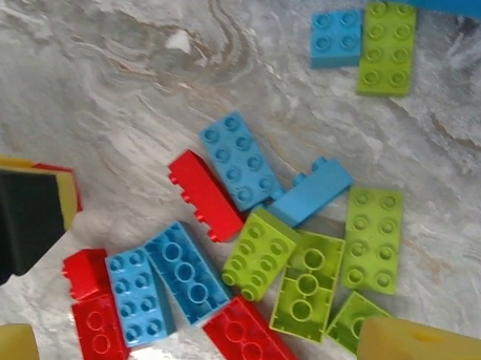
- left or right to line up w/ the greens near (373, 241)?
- That's right.
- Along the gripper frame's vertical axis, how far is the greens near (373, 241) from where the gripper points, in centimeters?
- It's 6.8 cm down in the gripper's frame.
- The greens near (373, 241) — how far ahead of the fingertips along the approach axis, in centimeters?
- 14.4 cm more.
